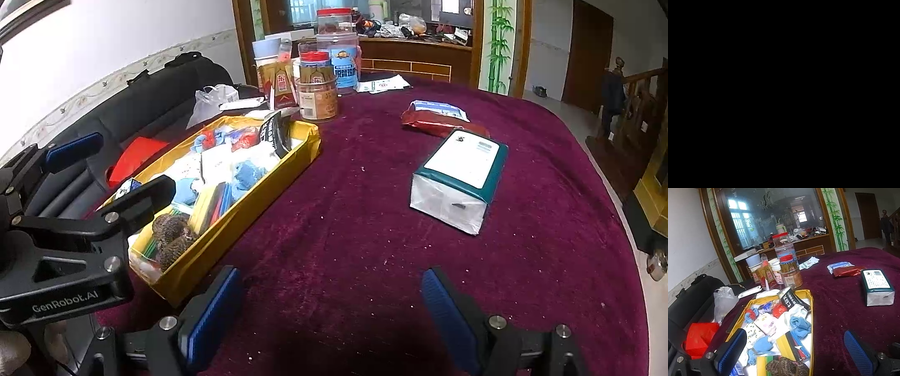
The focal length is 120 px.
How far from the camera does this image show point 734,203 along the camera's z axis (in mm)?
1333

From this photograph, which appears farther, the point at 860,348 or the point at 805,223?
the point at 805,223

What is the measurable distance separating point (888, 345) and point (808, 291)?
26.9cm

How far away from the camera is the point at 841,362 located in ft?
0.575

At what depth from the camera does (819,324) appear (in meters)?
0.288

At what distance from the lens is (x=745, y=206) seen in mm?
1335

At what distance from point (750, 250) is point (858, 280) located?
1.354 meters

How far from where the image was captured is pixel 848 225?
3.726 feet

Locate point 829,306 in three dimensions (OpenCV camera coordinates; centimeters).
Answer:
(13.4, 7.2, 33.3)

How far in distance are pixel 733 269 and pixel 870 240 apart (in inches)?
179.48

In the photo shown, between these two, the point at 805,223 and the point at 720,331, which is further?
the point at 805,223

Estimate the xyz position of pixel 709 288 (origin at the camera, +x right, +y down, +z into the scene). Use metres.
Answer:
(-0.888, 0.049, 1.243)

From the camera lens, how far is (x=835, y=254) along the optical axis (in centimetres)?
71.6

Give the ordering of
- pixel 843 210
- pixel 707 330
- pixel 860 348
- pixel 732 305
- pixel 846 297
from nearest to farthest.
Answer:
1. pixel 860 348
2. pixel 846 297
3. pixel 707 330
4. pixel 732 305
5. pixel 843 210

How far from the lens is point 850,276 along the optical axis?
44.6cm

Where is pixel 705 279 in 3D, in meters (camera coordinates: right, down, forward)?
(-0.953, -0.053, 1.252)

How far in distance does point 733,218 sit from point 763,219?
0.474m

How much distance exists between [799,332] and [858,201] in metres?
5.115

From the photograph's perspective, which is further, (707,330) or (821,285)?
(707,330)

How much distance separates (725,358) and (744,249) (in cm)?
173.9

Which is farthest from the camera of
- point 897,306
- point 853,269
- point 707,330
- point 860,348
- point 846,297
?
point 707,330

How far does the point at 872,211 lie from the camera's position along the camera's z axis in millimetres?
3169

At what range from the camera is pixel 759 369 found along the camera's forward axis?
0.625 feet
